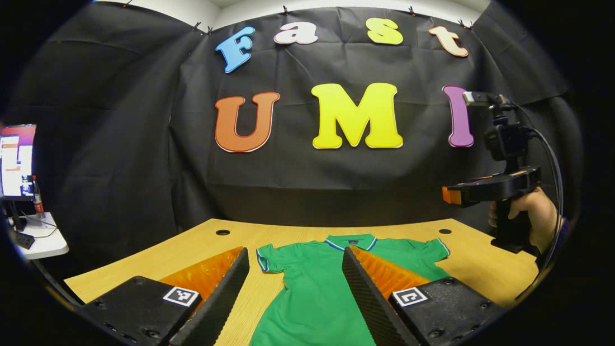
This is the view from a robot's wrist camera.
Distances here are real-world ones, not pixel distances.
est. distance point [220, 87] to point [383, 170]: 85.4 centimeters
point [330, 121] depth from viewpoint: 65.3 centimeters
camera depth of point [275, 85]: 68.4 centimeters
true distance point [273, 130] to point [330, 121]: 23.0 centimeters
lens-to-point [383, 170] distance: 63.6 centimeters
